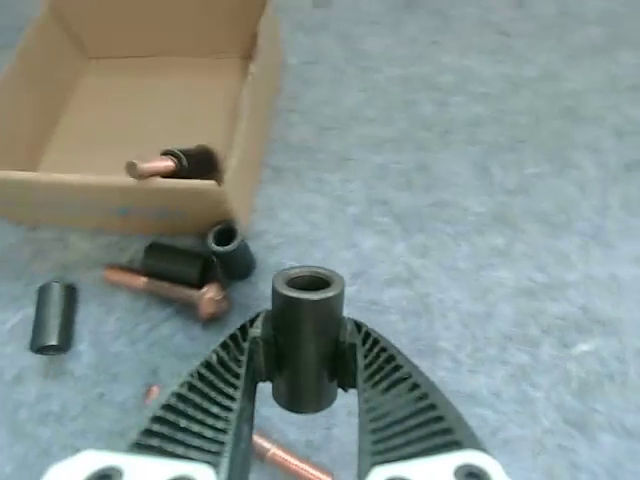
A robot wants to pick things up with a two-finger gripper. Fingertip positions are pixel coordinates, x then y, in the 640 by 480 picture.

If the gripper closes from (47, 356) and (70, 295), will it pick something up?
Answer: No

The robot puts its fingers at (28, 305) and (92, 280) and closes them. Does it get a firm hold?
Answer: Yes

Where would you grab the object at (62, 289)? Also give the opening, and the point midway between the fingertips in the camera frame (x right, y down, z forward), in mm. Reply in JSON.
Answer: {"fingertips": [[24, 326], [95, 312]], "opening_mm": 39, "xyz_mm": [-143, 42, 238]}

